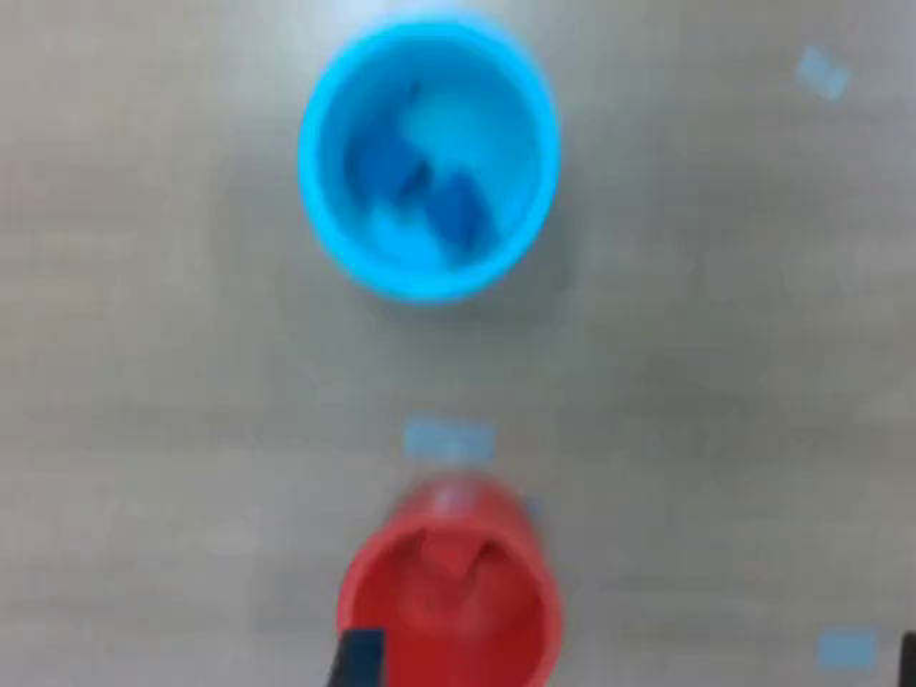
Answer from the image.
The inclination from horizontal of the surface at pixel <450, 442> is 0 degrees.
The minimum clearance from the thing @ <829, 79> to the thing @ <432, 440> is 8.2 in.
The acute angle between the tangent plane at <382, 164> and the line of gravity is 79 degrees.
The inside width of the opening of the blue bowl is 3.6 in.
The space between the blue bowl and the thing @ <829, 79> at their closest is 4.4 in.
